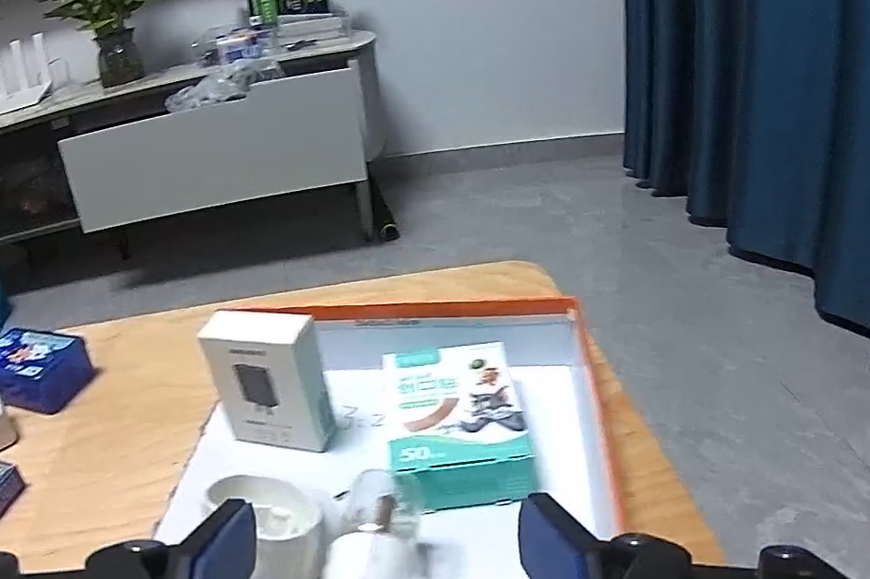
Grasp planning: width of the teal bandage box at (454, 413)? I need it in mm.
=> 69 mm
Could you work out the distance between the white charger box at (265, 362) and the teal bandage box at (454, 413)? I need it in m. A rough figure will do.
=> 0.10 m
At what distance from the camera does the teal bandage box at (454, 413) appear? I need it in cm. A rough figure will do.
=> 35 cm
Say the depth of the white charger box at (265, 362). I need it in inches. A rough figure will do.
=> 14 in
